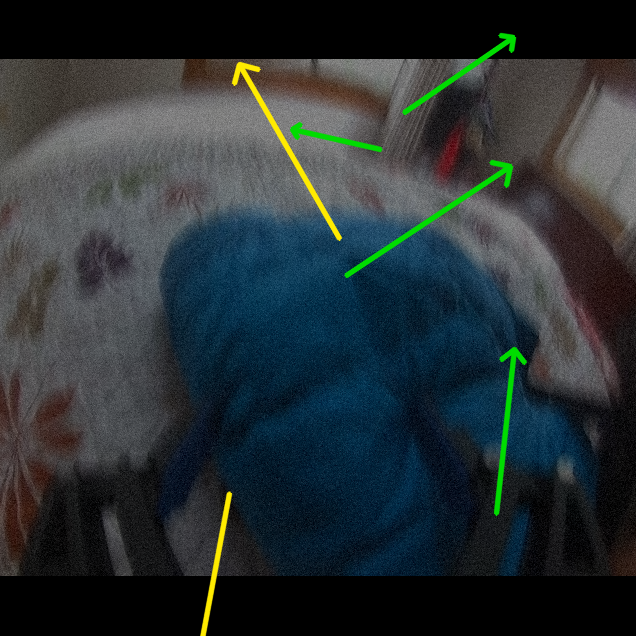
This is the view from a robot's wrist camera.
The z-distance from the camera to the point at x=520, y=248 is fifty-one centimetres.
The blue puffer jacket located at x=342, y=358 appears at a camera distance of eleven centimetres.
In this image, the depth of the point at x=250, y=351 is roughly eleven centimetres.
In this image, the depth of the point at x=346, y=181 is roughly forty-four centimetres.
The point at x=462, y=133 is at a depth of one hundred sixty-seven centimetres.
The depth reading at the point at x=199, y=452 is eight centimetres.
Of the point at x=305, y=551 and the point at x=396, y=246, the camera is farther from the point at x=396, y=246.
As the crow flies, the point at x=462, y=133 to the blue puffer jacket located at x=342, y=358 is two hundred forty-three centimetres.
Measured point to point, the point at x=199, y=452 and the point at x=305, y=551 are six centimetres apart.
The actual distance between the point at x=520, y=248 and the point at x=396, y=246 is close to fifty-eight centimetres.
